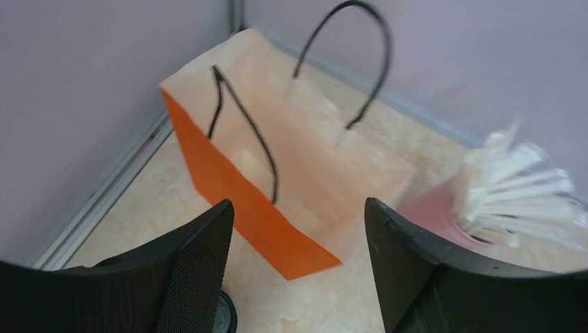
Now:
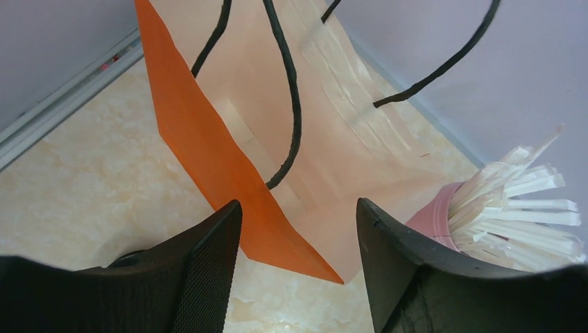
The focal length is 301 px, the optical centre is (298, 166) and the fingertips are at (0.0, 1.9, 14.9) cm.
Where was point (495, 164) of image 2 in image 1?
[473, 152]
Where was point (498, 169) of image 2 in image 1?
[477, 155]
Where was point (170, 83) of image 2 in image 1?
[196, 147]
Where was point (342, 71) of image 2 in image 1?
[318, 109]
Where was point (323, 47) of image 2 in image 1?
[300, 95]
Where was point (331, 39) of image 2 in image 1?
[304, 88]
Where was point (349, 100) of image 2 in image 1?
[329, 129]
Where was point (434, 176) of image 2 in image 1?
[408, 171]
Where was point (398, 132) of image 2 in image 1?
[370, 144]
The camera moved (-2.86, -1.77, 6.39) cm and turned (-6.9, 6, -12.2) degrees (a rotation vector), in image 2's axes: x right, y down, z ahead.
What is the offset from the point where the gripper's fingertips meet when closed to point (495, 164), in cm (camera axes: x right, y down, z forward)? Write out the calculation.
Match in image 1: (473, 152)
Lens distortion: small
With the camera's turn undone = (473, 152) rotated by (6.9, -6, 12.2) degrees = (437, 150)
Disparity in x = 437 − 495 = -58 px
Pixels from centre = 437 − 298 = 139 px
Depth = (focal length × move right − pixels from centre × move ahead) / disparity = (301 × (-2.86) − 139 × 6.39) / (-58) = (-860.86 − 888.21) / (-58) = -1749.07 / (-58) = 30.2 cm
Right of the camera ≈ 20.0 cm
Down from the camera ≈ -0.2 cm
Offset = (right, down, depth) − fingertips = (20.0, -0.2, 30.2) − (0.0, 1.9, 14.9) = (20.0, -2.1, 15.3) cm
Between the fingers? no
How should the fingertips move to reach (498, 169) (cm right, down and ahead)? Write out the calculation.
Match in image 1: (477, 155)
Lens distortion: small
With the camera's turn undone = (477, 155) rotated by (6.9, -6, 12.2) degrees = (440, 153)
Disparity in x = 440 − 498 = -58 px
Pixels from centre = 440 − 298 = 142 px
Depth = (focal length × move right − pixels from centre × move ahead) / disparity = (301 × (-2.86) − 142 × 6.39) / (-58) = (-860.86 − 907.38) / (-58) = -1768.24 / (-58) = 30.5 cm
Right of the camera ≈ 20.5 cm
Down from the camera ≈ 0.3 cm
Offset = (right, down, depth) − fingertips = (20.5, 0.3, 30.5) − (0.0, 1.9, 14.9) = (20.5, -1.6, 15.6) cm
Between the fingers? no
